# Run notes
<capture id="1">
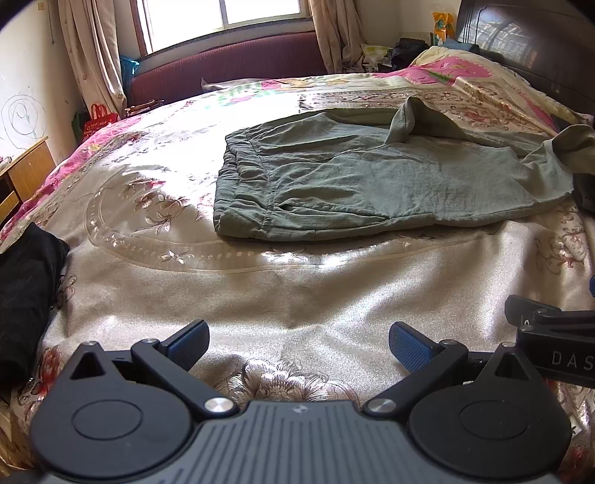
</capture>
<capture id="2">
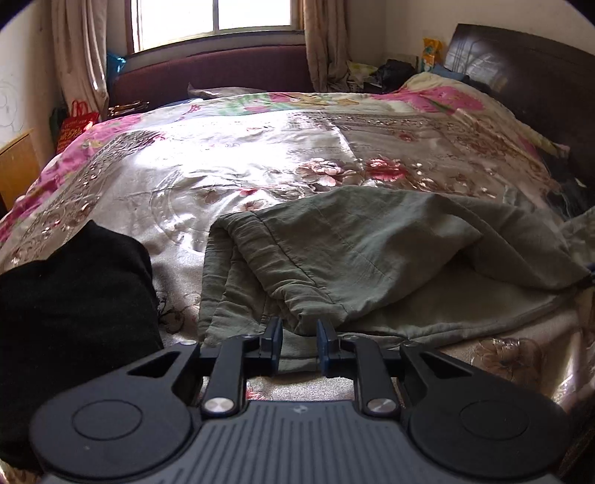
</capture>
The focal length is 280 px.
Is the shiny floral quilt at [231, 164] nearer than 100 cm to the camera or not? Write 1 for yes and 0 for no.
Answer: 1
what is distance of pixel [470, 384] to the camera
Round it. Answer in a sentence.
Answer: Pixel [470, 384] is at a depth of 6 cm.
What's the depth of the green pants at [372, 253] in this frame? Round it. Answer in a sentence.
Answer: The green pants at [372, 253] sits 26 cm from the camera.
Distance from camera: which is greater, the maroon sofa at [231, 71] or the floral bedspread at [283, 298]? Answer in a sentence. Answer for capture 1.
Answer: For the maroon sofa at [231, 71] versus the floral bedspread at [283, 298], the deeper object is the maroon sofa.
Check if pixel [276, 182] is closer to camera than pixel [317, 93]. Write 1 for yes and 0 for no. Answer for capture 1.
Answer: 1
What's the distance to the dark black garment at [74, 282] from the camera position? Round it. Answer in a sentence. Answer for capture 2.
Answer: The dark black garment at [74, 282] lies at roughly 20 cm from the camera.
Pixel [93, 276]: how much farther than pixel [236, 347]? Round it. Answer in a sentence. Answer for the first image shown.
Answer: Relative to the camera, pixel [93, 276] is deeper than pixel [236, 347] by 7 cm.
